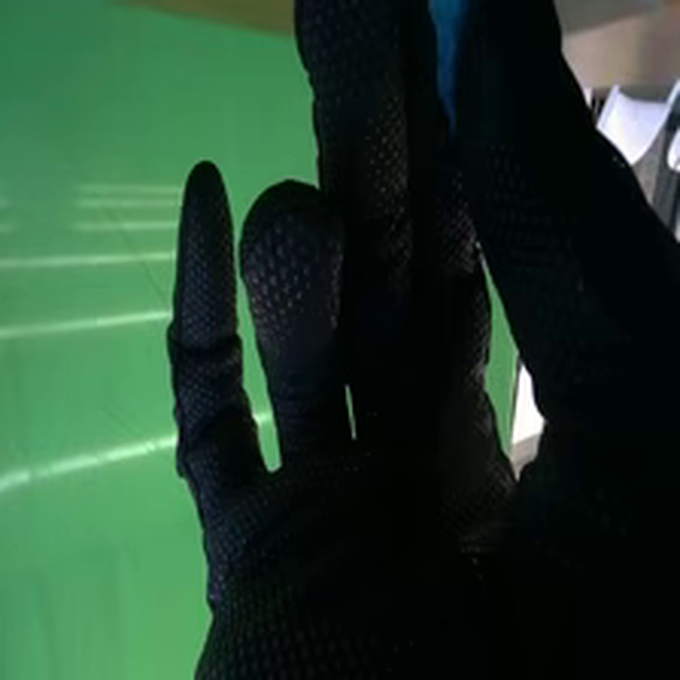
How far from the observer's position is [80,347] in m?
0.65

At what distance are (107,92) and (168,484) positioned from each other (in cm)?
45.5

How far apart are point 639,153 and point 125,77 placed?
202.6cm

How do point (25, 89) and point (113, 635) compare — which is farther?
point (113, 635)

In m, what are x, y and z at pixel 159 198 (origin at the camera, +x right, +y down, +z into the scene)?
(-0.354, -0.149, 0.655)

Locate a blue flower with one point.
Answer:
(450,47)

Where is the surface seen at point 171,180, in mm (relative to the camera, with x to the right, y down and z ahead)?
(-331, -170, 657)

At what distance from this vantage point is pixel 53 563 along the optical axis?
0.70 m

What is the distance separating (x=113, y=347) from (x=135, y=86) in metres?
0.28

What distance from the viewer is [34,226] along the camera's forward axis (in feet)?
1.94

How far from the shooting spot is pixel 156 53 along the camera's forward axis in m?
0.61

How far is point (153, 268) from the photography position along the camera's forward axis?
2.202 ft

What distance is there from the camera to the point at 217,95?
0.67m

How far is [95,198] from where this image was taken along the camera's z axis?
61.6 centimetres

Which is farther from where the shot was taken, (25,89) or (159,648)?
(159,648)

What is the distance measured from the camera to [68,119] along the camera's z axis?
582 millimetres

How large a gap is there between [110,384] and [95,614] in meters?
0.31
